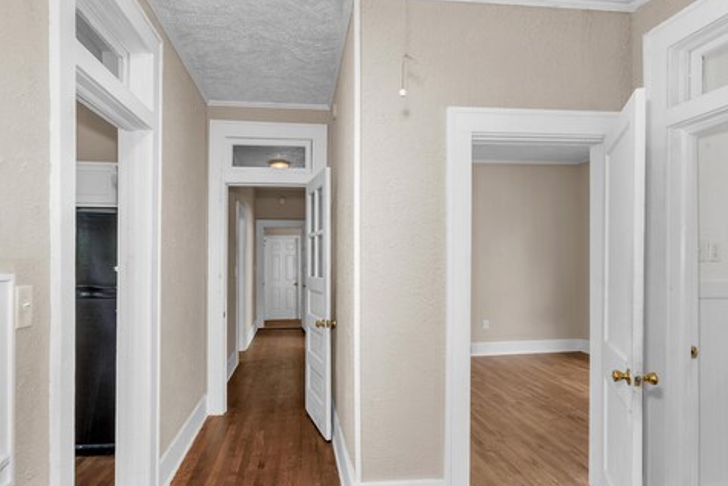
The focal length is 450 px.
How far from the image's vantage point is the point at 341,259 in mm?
2820

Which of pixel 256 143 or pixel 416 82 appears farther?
pixel 256 143

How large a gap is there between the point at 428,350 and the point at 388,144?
1.04 m

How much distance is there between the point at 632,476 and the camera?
1.69m

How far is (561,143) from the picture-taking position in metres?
2.45

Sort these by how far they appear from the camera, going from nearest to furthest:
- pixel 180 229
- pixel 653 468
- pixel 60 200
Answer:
pixel 60 200 < pixel 653 468 < pixel 180 229

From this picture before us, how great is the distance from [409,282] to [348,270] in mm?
380

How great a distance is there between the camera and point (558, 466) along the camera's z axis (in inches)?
110

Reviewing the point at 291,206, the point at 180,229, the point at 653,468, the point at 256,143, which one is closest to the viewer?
the point at 653,468

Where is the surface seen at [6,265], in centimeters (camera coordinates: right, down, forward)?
(-99, 7, 123)

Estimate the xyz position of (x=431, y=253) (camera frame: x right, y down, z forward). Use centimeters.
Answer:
(34, 6, 225)

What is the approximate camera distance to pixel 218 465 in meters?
2.78

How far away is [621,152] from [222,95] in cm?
297

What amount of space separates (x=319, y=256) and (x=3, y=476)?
249cm

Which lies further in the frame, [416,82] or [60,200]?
[416,82]

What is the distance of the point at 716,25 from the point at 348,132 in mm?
1711

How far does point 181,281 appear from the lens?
2.94 meters

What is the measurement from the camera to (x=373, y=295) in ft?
7.27

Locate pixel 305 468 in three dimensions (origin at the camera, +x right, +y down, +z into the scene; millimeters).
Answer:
(-367, 1420, 2749)

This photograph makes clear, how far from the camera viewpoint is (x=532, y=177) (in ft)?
21.1

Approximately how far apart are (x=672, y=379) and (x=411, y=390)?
1244 millimetres

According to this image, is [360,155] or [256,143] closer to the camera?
[360,155]

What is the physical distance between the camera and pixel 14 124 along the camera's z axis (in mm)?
1281
